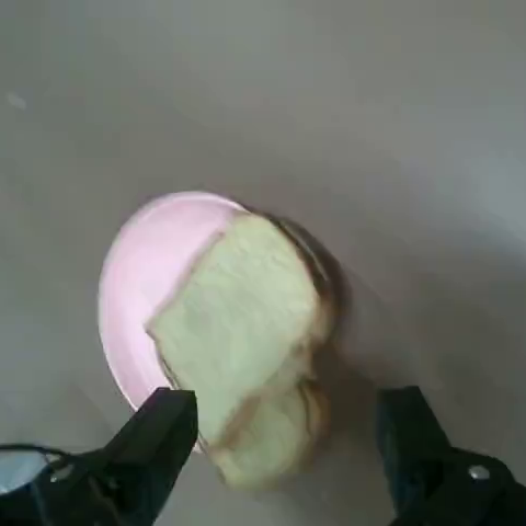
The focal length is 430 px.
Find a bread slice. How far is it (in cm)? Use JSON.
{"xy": [229, 334], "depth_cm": 29.4}
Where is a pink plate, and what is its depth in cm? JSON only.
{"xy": [171, 230], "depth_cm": 34.4}
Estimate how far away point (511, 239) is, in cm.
26.2
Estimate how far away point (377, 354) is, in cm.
29.9
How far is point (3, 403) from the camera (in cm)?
47.3
